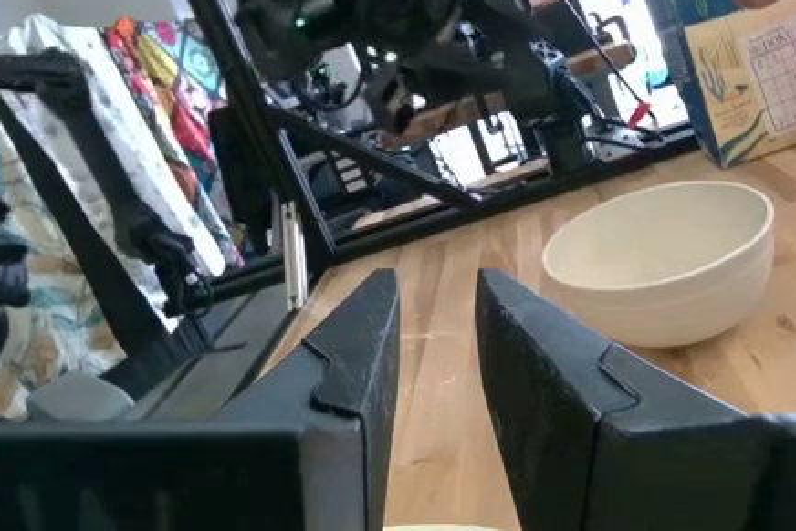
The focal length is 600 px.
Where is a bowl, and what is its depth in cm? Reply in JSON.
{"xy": [658, 263], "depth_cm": 45.2}
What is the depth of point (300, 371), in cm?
6.8
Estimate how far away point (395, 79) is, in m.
0.459
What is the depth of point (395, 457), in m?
0.390
